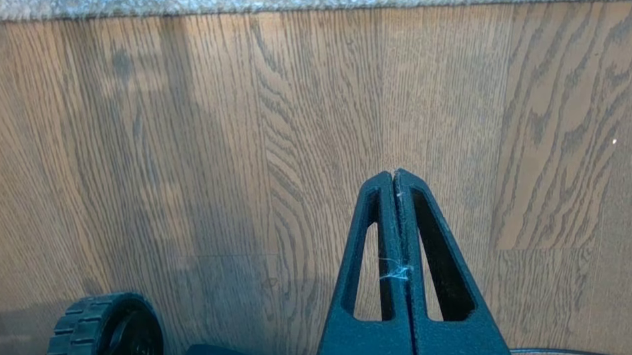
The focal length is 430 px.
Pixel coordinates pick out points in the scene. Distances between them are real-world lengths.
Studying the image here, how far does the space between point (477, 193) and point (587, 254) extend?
161 millimetres

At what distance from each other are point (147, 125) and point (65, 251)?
20.5 centimetres

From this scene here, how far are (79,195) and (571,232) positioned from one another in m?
0.569

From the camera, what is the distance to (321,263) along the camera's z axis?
0.519 metres

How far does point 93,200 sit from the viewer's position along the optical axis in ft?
1.707

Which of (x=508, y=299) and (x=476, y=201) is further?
(x=508, y=299)

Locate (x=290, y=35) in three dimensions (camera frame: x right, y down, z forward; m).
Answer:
(-0.024, -0.137, 0.431)

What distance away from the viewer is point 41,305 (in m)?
0.585

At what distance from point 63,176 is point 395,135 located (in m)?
0.374

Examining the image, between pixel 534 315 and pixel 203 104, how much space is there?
0.470 m

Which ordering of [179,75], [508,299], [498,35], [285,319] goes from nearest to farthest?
[498,35] → [179,75] → [508,299] → [285,319]

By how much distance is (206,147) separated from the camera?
48.2 centimetres

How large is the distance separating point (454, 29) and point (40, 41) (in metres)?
0.407

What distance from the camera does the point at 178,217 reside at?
1.699ft

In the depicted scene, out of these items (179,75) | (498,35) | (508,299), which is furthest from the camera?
(508,299)

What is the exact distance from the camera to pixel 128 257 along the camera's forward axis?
544 millimetres

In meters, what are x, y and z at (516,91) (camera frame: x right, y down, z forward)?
(0.203, -0.087, 0.423)

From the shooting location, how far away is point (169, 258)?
53.9 cm

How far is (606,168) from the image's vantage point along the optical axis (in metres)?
0.438

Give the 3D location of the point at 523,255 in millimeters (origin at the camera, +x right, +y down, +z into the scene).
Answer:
(247, 94, 485)

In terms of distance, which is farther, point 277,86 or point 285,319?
point 285,319

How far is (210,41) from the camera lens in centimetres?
44.2

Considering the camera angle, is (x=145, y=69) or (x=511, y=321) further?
(x=511, y=321)
